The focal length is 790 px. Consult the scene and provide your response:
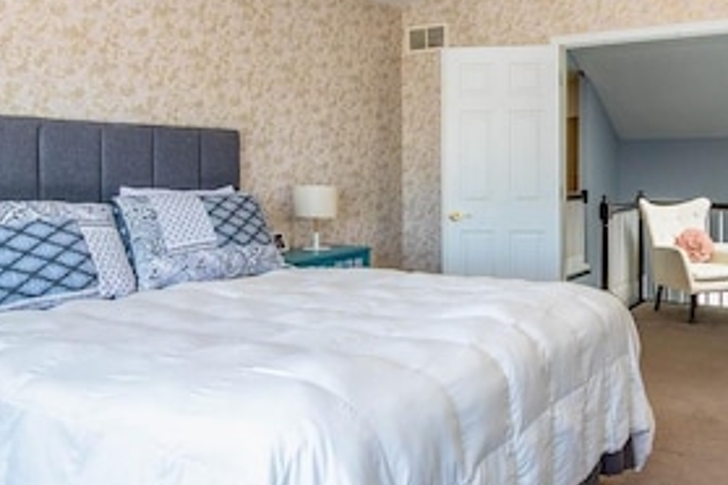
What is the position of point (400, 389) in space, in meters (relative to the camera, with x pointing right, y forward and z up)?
(0.08, 1.67, -0.30)

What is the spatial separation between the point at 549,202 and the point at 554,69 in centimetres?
84

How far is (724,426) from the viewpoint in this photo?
3583 mm

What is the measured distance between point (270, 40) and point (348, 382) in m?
3.25

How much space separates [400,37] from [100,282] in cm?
327

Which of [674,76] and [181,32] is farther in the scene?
[674,76]

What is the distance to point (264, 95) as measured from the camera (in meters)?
4.49

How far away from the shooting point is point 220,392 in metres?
1.63

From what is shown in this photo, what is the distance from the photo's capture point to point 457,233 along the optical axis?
203 inches

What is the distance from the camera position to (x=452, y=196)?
202 inches

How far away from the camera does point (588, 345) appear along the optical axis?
7.95 feet

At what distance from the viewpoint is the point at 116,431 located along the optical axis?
66.6 inches

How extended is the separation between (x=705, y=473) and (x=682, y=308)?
3952mm

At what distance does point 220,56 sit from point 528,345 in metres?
2.74

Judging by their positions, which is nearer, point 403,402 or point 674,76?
point 403,402

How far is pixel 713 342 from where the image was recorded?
531 cm

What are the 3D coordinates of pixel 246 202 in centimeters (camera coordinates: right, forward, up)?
(-54, 373, 20)

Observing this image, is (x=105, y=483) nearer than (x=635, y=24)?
Yes

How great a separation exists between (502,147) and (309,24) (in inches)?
56.6

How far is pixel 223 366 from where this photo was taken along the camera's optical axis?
1.84m

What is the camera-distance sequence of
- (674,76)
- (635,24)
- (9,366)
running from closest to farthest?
(9,366) < (635,24) < (674,76)

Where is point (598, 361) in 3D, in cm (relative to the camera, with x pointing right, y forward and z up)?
(75, 249, -37)

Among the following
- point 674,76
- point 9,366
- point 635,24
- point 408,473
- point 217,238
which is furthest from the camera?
point 674,76
